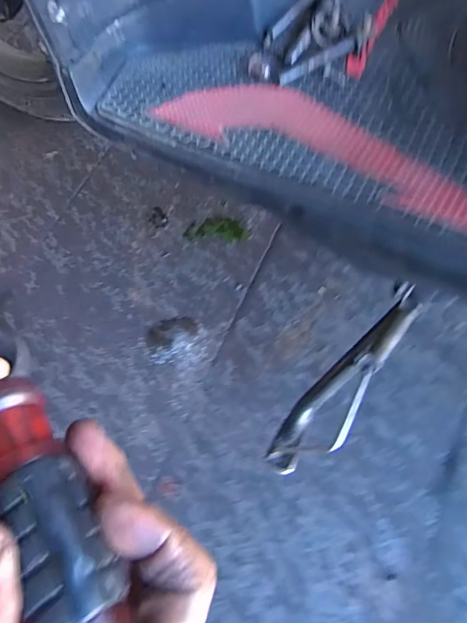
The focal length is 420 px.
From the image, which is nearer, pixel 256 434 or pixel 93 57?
pixel 93 57

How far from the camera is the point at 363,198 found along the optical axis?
26.4 cm

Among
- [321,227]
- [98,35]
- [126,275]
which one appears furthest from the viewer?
[126,275]

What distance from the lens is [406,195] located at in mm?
259

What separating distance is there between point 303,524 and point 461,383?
10.07 inches

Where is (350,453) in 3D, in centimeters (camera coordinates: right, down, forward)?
(13.5, 16.4, 48.0)

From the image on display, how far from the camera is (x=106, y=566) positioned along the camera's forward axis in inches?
5.27

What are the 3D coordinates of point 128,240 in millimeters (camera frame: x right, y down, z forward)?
(-148, -100, 589)

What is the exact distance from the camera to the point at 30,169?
0.64 m

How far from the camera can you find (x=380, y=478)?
18.60 inches

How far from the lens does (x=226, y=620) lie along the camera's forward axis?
420 millimetres

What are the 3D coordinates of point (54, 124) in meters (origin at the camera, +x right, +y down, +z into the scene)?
(-0.285, -0.297, 0.664)

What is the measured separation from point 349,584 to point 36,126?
761mm

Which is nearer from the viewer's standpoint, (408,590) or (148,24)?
(148,24)

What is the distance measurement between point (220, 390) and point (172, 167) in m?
0.34

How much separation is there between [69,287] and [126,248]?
0.09 m

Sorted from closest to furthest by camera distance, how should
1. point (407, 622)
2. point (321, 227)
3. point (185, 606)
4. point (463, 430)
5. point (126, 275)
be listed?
point (185, 606) < point (321, 227) < point (407, 622) < point (463, 430) < point (126, 275)

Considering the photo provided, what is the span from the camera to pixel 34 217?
60.7cm

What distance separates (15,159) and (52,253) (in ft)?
0.61

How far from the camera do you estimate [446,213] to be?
0.25m

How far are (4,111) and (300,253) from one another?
535 millimetres

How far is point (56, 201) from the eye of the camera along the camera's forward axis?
0.62 m

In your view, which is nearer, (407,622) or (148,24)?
(148,24)
